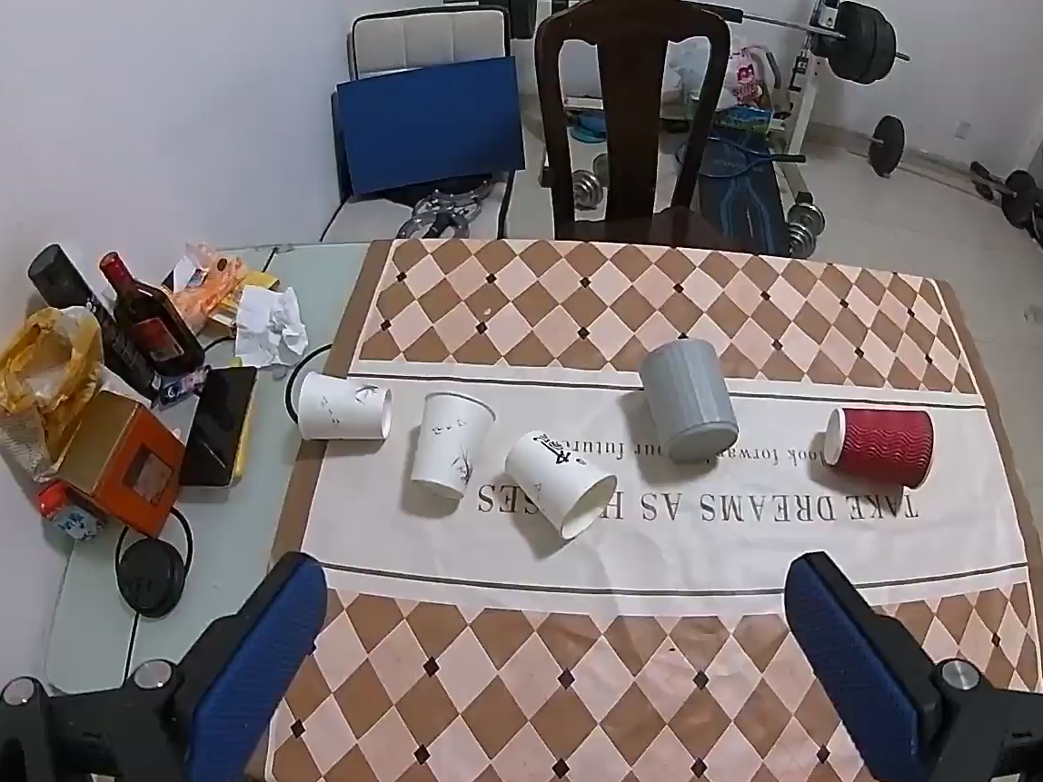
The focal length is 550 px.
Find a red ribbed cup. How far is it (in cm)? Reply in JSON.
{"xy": [880, 447], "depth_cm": 51.7}
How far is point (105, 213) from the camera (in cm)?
52.7
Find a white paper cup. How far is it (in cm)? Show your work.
Pixel: (344, 406)
Edges: (342, 439), (344, 379)
Apparent size = sqrt((344 - 342)**2 + (439 - 379)**2) = 60 px
True size ~ 6.4 cm
Depth = focal length * true size / apparent size = 550 * 6.4 / 60 = 58.7 cm
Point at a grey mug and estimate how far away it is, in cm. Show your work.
Pixel: (687, 410)
Edges: (671, 340), (706, 462)
Apparent size = sqrt((706 - 671)**2 + (462 - 340)**2) = 127 px
True size ~ 13.3 cm
Depth = focal length * true size / apparent size = 550 * 13.3 / 127 = 57.6 cm
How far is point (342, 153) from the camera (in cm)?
129.5
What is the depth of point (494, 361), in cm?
65.7
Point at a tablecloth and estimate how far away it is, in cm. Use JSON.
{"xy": [730, 549], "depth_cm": 52.4}
